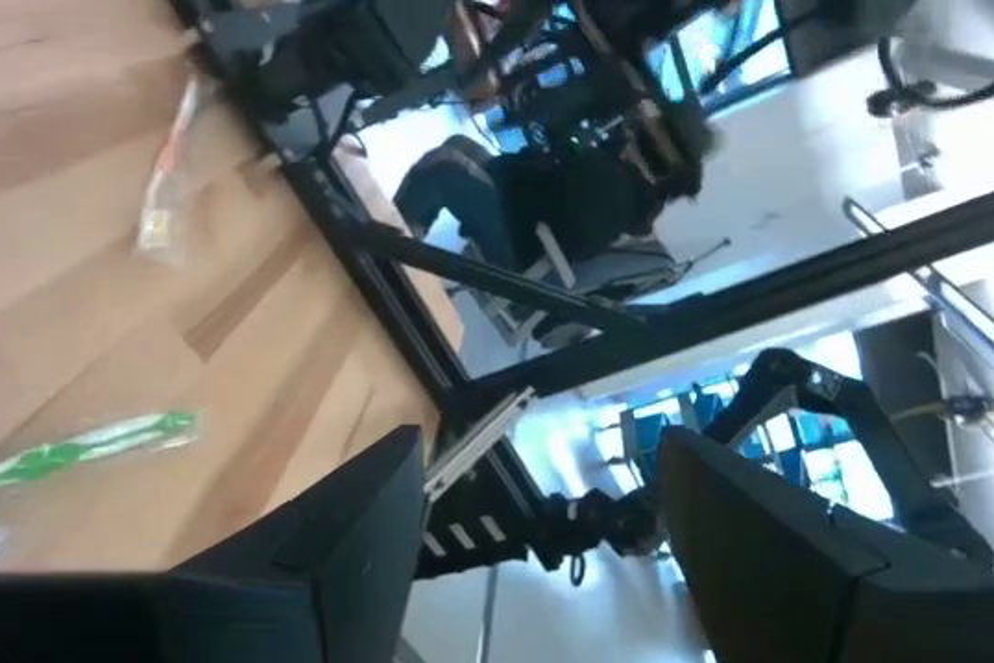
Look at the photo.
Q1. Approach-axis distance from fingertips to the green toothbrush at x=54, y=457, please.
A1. around 13.8 cm

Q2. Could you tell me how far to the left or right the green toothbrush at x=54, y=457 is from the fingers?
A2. 21.3 cm left

